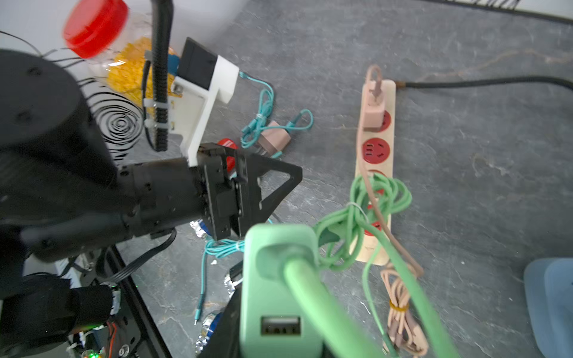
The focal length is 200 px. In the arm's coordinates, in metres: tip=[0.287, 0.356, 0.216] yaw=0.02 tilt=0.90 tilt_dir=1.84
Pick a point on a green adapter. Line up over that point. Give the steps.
Green adapter: pixel (279, 279)
Where the gripper would land: (281, 292)
Offset right in the image ≈ 0.010 m
Offset up in the image ≈ 0.007 m
Image right, in the arm's axes = (cos(yaw), sin(yaw)) = (cos(0.02), sin(0.02)) = (1.000, 0.020)
Image up, in the arm's axes = (-sin(yaw), cos(yaw)) = (-0.020, 1.000)
Move = offset right × image right + offset up × image up = 0.010 × (1.000, 0.020) + 0.007 × (-0.020, 1.000) = (0.010, 0.007) m
Goal = tip + move = (0.287, 0.356) + (0.010, 0.007) = (0.297, 0.363) m
Length of the move = √(0.010² + 0.007²) = 0.012 m
Lined up already (within 0.02 m)? 0.012 < 0.02, so yes
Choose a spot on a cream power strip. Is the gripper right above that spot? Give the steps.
Cream power strip: pixel (368, 256)
Where the gripper would land: (281, 292)
Offset right in the image ≈ 0.057 m
Offset up in the image ≈ 0.024 m
Image right, in the arm's axes = (cos(yaw), sin(yaw)) = (cos(0.02), sin(0.02)) = (1.000, 0.020)
Image up, in the arm's axes = (-sin(yaw), cos(yaw)) = (-0.020, 1.000)
Move = offset right × image right + offset up × image up = 0.057 × (1.000, 0.020) + 0.024 × (-0.020, 1.000) = (0.057, 0.025) m
Goal = tip + move = (0.287, 0.356) + (0.057, 0.025) = (0.344, 0.381) m
Length of the move = √(0.057² + 0.025²) = 0.062 m
Lined up (within 0.02 m)? 0.062 ≥ 0.02, so no
